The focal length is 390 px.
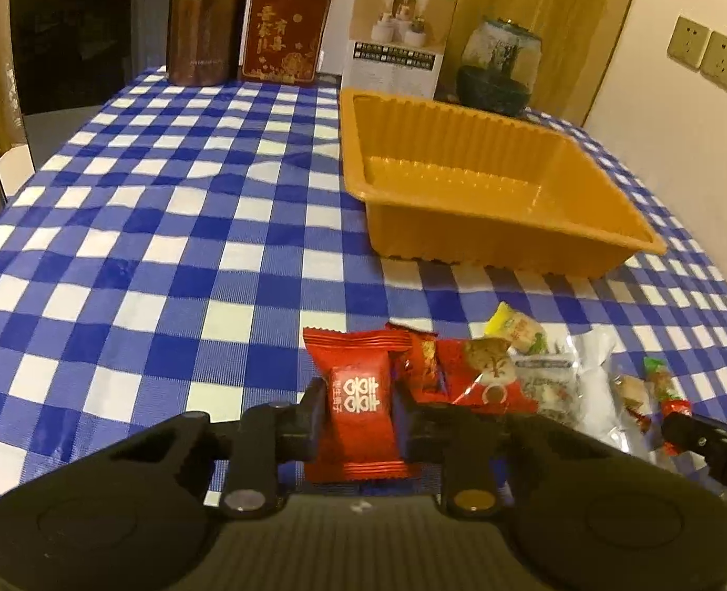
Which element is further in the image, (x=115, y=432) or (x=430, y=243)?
(x=430, y=243)

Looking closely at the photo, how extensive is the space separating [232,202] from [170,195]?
0.177 ft

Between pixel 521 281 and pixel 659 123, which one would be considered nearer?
pixel 521 281

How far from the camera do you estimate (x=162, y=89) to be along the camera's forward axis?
1.468 ft

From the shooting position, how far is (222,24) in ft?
1.374

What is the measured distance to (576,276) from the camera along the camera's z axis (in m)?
0.313

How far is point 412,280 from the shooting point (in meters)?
0.275

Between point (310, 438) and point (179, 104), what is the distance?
0.481 m

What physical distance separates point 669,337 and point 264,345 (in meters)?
0.351

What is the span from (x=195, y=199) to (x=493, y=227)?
22.8 centimetres

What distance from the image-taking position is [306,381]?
0.202m

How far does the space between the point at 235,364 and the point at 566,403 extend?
0.183 m

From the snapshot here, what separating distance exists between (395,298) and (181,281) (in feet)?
0.458

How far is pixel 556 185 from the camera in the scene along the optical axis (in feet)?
1.318

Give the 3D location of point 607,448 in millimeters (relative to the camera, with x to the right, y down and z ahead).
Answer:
(55, 35, 71)

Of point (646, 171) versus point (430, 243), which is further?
point (646, 171)

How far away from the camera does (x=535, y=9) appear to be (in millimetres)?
520

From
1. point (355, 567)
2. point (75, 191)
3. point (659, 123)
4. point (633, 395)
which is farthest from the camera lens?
point (659, 123)

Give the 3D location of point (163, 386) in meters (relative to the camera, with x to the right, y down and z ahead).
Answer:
(-0.102, 0.047, 0.179)

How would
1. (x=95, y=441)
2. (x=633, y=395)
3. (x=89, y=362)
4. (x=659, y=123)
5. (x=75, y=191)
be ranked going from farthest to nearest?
(x=659, y=123)
(x=75, y=191)
(x=633, y=395)
(x=89, y=362)
(x=95, y=441)

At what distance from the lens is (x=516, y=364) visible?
21.6cm

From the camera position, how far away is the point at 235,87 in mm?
480

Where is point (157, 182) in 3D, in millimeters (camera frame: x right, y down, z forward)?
(-178, -98, 296)
